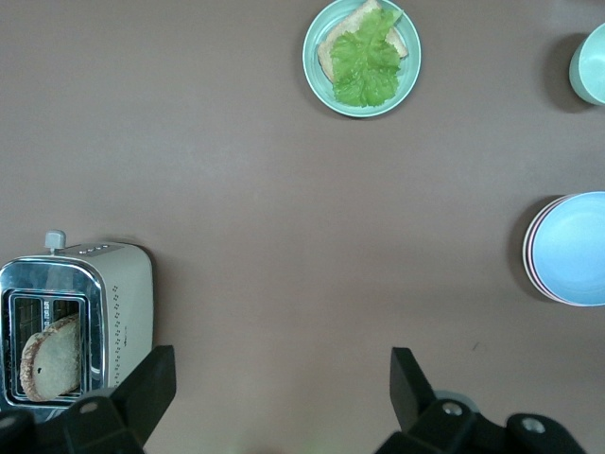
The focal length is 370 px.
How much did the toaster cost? I can't tell from the photo.
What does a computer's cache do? It keeps frequently used data close at hand so it can be accessed faster.
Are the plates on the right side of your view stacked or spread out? Stacked.
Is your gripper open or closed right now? Open.
Tell me the depth offset from point (486, 432) to the blue plate @ (577, 249). In cm, please. By about 55.4 centimeters.
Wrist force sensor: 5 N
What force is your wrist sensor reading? 5 N.
